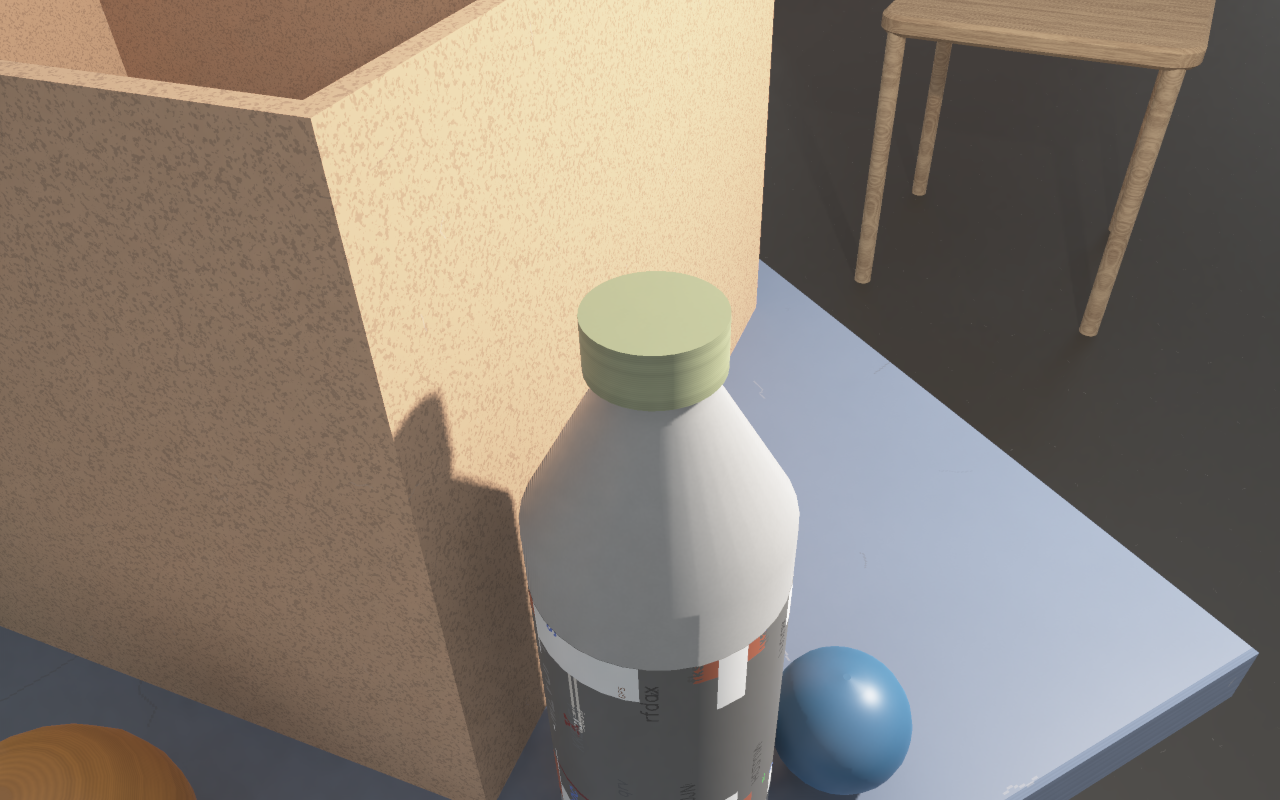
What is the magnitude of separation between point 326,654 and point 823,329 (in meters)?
0.31

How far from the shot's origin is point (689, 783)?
230 millimetres

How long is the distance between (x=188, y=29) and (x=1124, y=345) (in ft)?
4.66

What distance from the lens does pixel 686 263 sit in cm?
36.1

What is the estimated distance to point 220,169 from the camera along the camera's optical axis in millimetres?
162

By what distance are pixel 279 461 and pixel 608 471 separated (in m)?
0.08

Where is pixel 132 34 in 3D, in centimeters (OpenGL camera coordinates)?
(-29.5, 21.2, -54.0)

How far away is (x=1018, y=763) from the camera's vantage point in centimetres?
29.3

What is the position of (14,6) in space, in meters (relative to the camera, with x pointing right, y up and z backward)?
(-0.329, 0.207, -0.490)

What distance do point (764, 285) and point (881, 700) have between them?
0.29 meters

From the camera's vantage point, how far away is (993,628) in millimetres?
334

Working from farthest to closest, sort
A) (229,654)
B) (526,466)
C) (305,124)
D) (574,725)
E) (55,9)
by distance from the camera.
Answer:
(55,9)
(229,654)
(526,466)
(574,725)
(305,124)

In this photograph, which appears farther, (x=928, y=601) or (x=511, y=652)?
(x=928, y=601)

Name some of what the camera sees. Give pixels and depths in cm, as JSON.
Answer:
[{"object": "ball", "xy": [842, 720], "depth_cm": 26.3}]

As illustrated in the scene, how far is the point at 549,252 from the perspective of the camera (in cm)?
24.2

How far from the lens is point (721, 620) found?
0.19 metres

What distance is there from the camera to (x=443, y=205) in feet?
0.62

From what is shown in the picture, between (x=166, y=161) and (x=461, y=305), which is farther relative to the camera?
(x=461, y=305)
